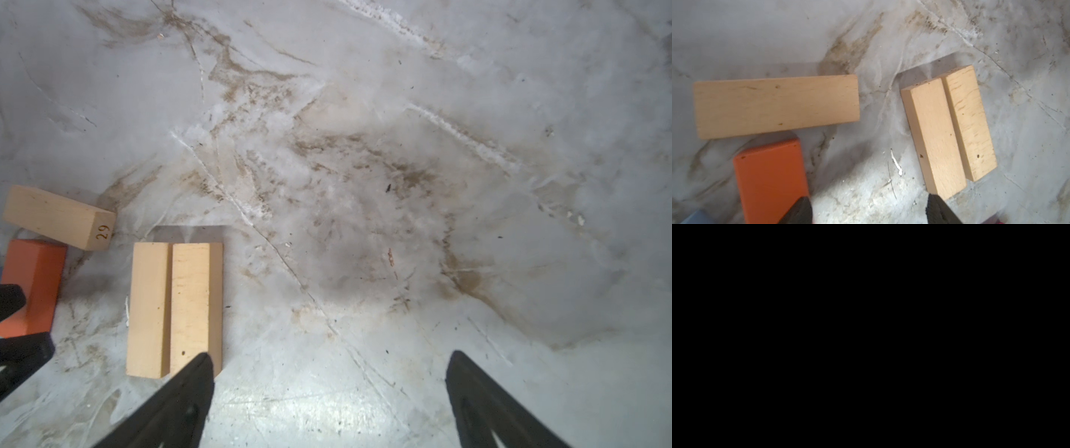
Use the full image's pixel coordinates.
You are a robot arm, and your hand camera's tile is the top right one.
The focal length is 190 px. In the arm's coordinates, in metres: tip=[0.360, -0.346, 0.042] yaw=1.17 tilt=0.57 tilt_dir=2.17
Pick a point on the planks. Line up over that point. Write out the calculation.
Planks: pixel (948, 126)
Spot straight below the gripper: (852, 183)
Offset right in the image ≈ 0.062 m
Offset up in the image ≈ 0.034 m
Image right, in the arm's axes = (cos(yaw), sin(yaw)) = (cos(1.17), sin(1.17)) = (0.390, 0.921)
Image up, in the arm's axes = (-sin(yaw), cos(yaw)) = (-0.921, 0.390)
Move = offset right × image right + offset up × image up = 0.062 × (0.390, 0.921) + 0.034 × (-0.921, 0.390) = (-0.007, 0.070) m
Goal = tip + move = (0.360, -0.346) + (-0.007, 0.070) = (0.353, -0.276) m
Distance to move = √((-0.007)² + 0.070²) = 0.070 m
Lined up before the move (within 0.02 m)? 0.070 ≥ 0.02, so no
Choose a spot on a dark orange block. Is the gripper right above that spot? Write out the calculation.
Dark orange block: pixel (771, 191)
Spot straight below the gripper: (852, 183)
Offset right in the image ≈ -0.045 m
Offset up in the image ≈ 0.008 m, ignoring height (the point only appears below the landing spot because of the viewpoint)
Image right, in the arm's axes = (cos(yaw), sin(yaw)) = (cos(1.17), sin(1.17)) = (0.390, 0.921)
Image up, in the arm's axes = (-sin(yaw), cos(yaw)) = (-0.921, 0.390)
Move = offset right × image right + offset up × image up = -0.045 × (0.390, 0.921) + 0.008 × (-0.921, 0.390) = (-0.025, -0.038) m
Goal = tip + move = (0.360, -0.346) + (-0.025, -0.038) = (0.335, -0.384) m
Distance to move = √((-0.025)² + (-0.038)²) = 0.045 m
Lined up (within 0.02 m)? 0.045 ≥ 0.02, so no
